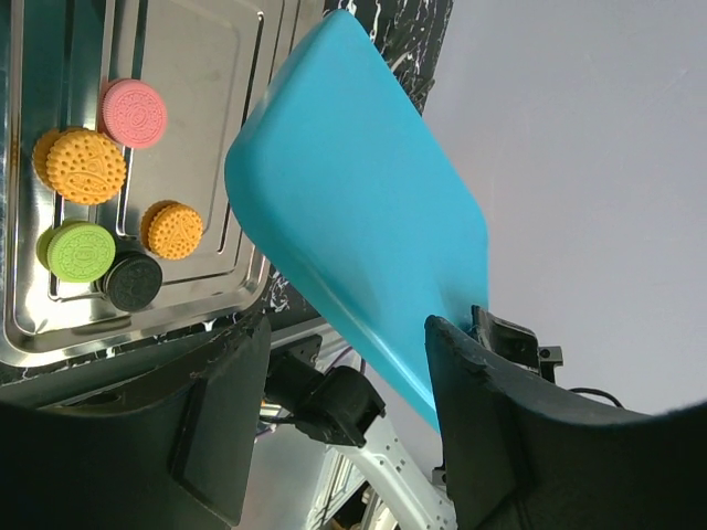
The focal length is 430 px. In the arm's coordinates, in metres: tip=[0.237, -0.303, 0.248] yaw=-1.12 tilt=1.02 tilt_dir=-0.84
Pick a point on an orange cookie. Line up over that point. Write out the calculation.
Orange cookie: pixel (84, 162)
Going straight down, the gripper lands at: (349, 324)
Gap right in the picture: about 0.034 m (as if seen from straight overhead; perspective puts the point's pixel left of the landing spot)
Gap up in the picture: about -0.004 m
Picture right, in the arm's axes = (cos(yaw), sin(yaw)) = (cos(-1.12), sin(-1.12)) = (0.436, -0.900)
Picture up, in the arm's axes = (-sin(yaw), cos(yaw)) = (0.900, 0.436)
Move = gap right * picture right + gap up * picture up = 0.034 * (0.436, -0.900) + (-0.004) * (0.900, 0.436) = (0.011, -0.032) m
Target = tip + move = (0.237, -0.303) + (0.011, -0.032) = (0.248, -0.335) m
Distance to move = sqrt(0.011^2 + (-0.032)^2) = 0.034 m
Lined up before the move (within 0.02 m)? 0.034 >= 0.02, so no
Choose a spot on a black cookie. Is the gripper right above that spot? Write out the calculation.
Black cookie: pixel (130, 286)
Going straight down, the gripper lands at: (349, 324)
Gap right in the picture: about 0.034 m (as if seen from straight overhead; perspective puts the point's pixel left of the landing spot)
Gap up in the picture: about -0.104 m (as if seen from straight overhead; perspective puts the point's pixel above the landing spot)
Picture right, in the arm's axes = (cos(yaw), sin(yaw)) = (cos(-1.12), sin(-1.12)) = (0.436, -0.900)
Picture up, in the arm's axes = (-sin(yaw), cos(yaw)) = (0.900, 0.436)
Move = gap right * picture right + gap up * picture up = 0.034 * (0.436, -0.900) + (-0.104) * (0.900, 0.436) = (-0.079, -0.076) m
Target = tip + move = (0.237, -0.303) + (-0.079, -0.076) = (0.158, -0.379) m
Distance to move = sqrt((-0.079)^2 + (-0.076)^2) = 0.110 m
Lined up (within 0.02 m)? 0.110 >= 0.02, so no
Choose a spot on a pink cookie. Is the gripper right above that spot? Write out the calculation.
Pink cookie: pixel (134, 107)
Going straight down, the gripper lands at: (349, 324)
Gap right in the picture: about 0.079 m (as if seen from straight overhead; perspective puts the point's pixel left of the landing spot)
Gap up in the picture: about 0.019 m
Picture right, in the arm's axes = (cos(yaw), sin(yaw)) = (cos(-1.12), sin(-1.12)) = (0.436, -0.900)
Picture up, in the arm's axes = (-sin(yaw), cos(yaw)) = (0.900, 0.436)
Move = gap right * picture right + gap up * picture up = 0.079 * (0.436, -0.900) + 0.019 * (0.900, 0.436) = (0.052, -0.063) m
Target = tip + move = (0.237, -0.303) + (0.052, -0.063) = (0.289, -0.366) m
Distance to move = sqrt(0.052^2 + (-0.063)^2) = 0.082 m
Lined up (within 0.02 m)? 0.082 >= 0.02, so no
